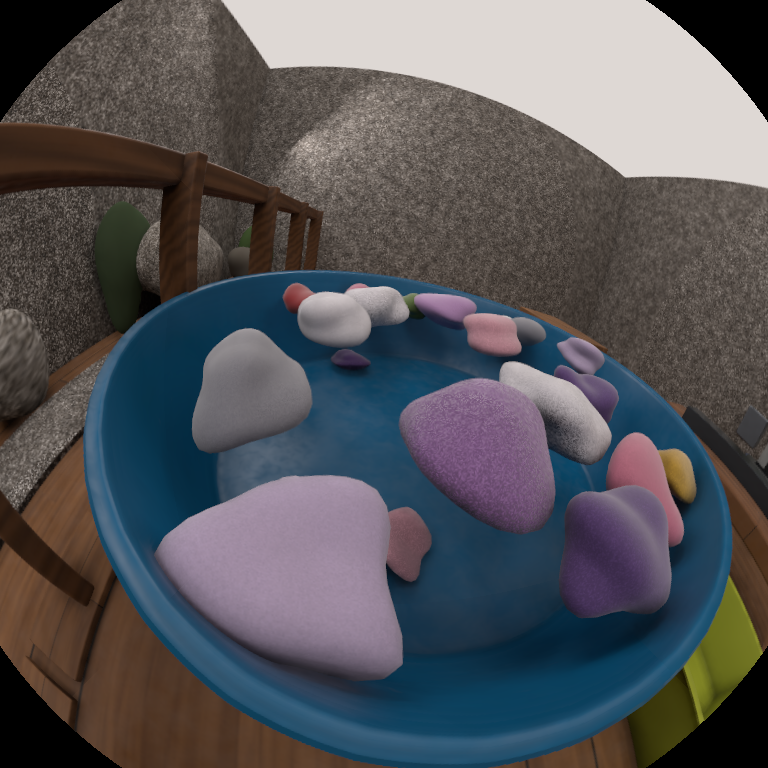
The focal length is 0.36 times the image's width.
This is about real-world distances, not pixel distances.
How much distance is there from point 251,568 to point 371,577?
79 millimetres

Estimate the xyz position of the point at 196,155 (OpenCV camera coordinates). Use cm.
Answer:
(-41.6, -50.7, 37.2)

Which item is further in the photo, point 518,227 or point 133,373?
point 518,227

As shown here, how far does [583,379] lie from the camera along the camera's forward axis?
547 millimetres

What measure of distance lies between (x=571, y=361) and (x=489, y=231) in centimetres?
234.8

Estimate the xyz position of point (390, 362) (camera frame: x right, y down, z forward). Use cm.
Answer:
(2.7, -9.1, 118.3)

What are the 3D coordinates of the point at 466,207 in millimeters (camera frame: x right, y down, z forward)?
(804, -1720, 2277)

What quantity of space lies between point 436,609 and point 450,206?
2887mm

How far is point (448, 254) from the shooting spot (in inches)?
99.14

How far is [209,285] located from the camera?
0.617 meters

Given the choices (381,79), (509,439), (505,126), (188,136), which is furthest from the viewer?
(505,126)

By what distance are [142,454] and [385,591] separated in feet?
1.020

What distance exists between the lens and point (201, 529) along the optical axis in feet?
0.441

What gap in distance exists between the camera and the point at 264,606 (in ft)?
0.361

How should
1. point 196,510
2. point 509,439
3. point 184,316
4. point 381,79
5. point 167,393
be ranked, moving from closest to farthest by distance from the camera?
1. point 509,439
2. point 196,510
3. point 167,393
4. point 184,316
5. point 381,79

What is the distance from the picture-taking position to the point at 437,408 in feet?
1.040

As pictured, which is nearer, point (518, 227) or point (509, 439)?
point (509, 439)

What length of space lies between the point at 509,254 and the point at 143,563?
3.176 m

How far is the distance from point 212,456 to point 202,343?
0.279 m

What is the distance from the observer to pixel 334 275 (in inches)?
40.95

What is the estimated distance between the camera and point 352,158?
200.1 centimetres

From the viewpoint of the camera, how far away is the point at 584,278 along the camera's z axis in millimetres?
2625
